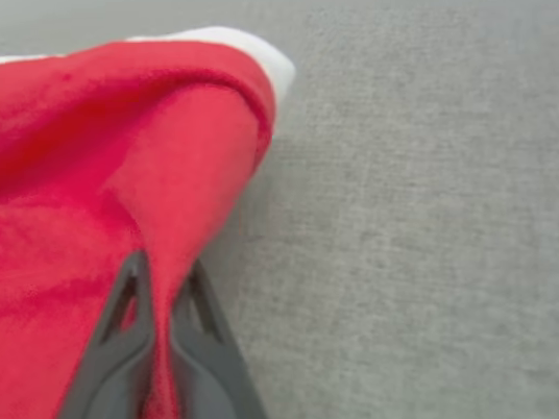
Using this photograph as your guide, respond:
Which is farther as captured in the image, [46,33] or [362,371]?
[46,33]

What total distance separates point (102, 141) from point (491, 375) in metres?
0.104

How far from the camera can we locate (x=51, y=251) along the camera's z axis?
13.1 centimetres

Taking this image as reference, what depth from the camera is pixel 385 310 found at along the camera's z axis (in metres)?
0.126

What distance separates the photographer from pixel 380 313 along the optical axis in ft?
0.410

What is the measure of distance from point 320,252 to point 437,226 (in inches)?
1.20

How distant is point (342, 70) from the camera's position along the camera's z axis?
8.26 inches

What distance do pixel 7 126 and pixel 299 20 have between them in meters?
0.168

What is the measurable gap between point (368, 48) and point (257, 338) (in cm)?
14.3

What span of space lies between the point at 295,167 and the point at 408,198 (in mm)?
36

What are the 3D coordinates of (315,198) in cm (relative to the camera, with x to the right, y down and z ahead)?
(1.0, -0.3, 15.6)

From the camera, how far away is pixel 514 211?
145 mm

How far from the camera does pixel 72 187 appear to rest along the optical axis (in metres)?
0.134

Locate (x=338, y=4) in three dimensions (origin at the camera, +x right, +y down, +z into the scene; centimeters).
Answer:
(2.7, -10.0, 26.5)

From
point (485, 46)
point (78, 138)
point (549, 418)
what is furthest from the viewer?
point (485, 46)

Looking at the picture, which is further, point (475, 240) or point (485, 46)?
point (485, 46)

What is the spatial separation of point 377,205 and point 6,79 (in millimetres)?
106

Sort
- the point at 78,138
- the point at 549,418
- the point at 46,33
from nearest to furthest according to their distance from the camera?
the point at 549,418 → the point at 78,138 → the point at 46,33

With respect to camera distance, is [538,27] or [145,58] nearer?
[145,58]

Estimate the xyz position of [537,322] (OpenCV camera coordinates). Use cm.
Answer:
(5.4, 2.4, 12.0)

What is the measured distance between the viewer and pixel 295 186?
6.33 inches

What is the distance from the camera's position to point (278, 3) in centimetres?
27.4

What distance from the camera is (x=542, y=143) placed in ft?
0.536
